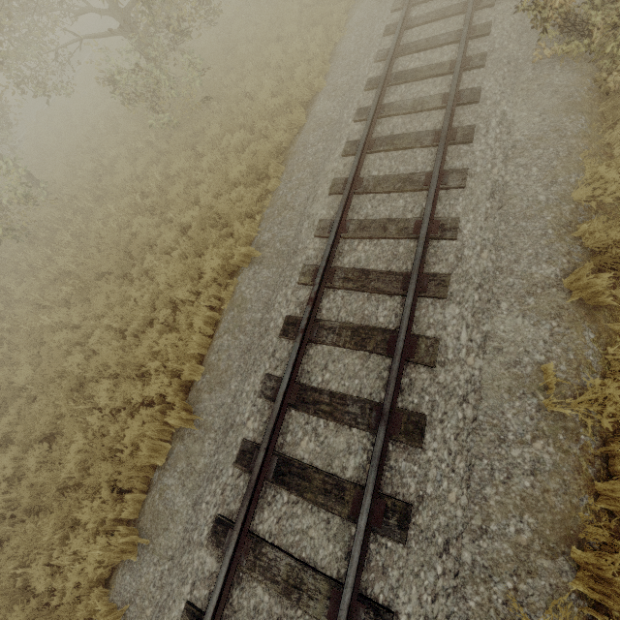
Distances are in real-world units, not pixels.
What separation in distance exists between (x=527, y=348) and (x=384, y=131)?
5070 mm

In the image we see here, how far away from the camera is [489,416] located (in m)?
3.86

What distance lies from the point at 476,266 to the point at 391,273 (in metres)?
1.21

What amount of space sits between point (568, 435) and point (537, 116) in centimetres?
527

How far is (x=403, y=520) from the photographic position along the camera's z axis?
3.57 meters

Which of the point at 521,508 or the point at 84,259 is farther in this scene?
the point at 84,259

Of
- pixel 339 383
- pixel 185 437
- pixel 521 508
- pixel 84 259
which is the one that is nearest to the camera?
pixel 521 508

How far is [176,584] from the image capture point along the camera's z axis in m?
4.28

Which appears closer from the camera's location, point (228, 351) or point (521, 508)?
point (521, 508)

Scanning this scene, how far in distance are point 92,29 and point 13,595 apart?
108 feet

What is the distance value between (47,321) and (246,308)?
6572 mm

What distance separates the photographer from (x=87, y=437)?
21.0 ft

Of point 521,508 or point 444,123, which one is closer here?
point 521,508

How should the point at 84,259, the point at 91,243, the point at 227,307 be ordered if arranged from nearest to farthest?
the point at 227,307 < the point at 84,259 < the point at 91,243

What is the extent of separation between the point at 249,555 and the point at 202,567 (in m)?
0.78

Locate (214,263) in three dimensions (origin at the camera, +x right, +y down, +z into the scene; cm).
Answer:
(-211, -102, 686)

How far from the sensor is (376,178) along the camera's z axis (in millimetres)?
5941

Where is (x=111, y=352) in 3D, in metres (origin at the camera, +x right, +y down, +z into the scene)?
(-4.56, 0.97, 7.13)

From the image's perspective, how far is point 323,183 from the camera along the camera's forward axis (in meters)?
6.55

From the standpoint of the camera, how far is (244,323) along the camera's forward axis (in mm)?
5926

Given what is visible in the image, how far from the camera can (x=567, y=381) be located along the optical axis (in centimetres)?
377

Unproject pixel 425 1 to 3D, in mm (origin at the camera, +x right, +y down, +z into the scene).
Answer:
(2948, -7858, 7895)

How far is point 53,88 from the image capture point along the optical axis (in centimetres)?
1039
